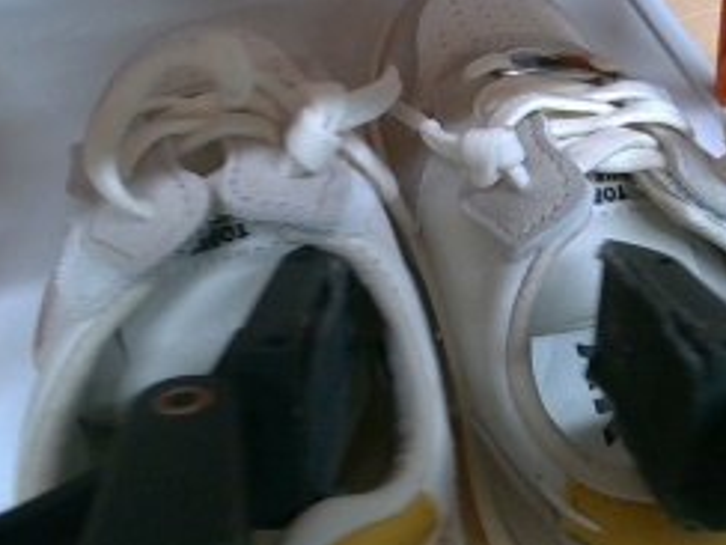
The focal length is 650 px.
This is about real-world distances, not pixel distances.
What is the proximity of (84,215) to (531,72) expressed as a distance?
0.241ft

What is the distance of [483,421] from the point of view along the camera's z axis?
3.65 inches

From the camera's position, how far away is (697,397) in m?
0.069

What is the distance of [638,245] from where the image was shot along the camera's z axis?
0.093 meters

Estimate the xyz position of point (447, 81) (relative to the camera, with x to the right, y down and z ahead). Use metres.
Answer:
(0.015, -0.034, 0.115)

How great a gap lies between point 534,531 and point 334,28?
16.9cm

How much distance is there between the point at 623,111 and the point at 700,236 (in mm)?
23

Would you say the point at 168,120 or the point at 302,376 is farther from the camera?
the point at 168,120

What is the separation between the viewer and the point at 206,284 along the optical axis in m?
0.096

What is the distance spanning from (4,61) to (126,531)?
19.0 centimetres

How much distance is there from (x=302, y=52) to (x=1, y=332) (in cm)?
11.5

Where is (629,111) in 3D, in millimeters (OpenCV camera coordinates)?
(42, -26, 99)

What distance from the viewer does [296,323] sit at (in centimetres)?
7.9

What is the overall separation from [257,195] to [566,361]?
0.052 m

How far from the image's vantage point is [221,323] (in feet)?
0.321

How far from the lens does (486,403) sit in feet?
0.299

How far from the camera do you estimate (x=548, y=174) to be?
0.298 feet

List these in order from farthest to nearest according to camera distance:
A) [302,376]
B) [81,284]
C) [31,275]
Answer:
[31,275]
[81,284]
[302,376]

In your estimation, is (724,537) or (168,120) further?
(168,120)

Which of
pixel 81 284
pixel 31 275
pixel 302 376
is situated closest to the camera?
pixel 302 376

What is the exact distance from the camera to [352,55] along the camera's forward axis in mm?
204

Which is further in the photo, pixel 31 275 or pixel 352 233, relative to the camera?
pixel 31 275

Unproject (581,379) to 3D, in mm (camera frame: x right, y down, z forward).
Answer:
(32, 16, 93)
